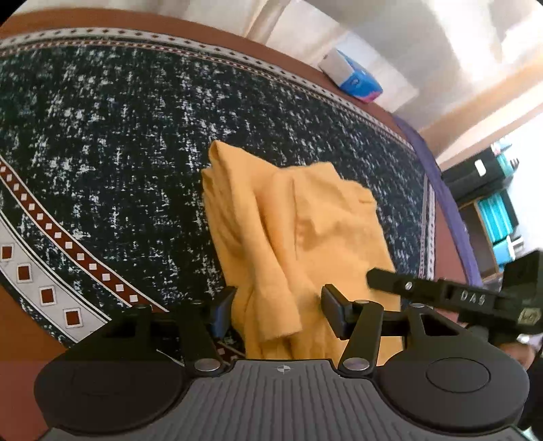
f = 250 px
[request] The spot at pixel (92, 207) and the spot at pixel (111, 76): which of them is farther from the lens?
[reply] That would be the spot at pixel (111, 76).
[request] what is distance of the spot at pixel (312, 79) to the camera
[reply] 40.8 centimetres from the camera.
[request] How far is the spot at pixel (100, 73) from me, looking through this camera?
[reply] It's roughly 15.8 centimetres from the lens.
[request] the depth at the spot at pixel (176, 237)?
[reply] 15.8 centimetres from the camera.
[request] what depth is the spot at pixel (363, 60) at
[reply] About 49.5 centimetres.
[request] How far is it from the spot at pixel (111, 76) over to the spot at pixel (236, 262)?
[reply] It comes to 21.0 centimetres.
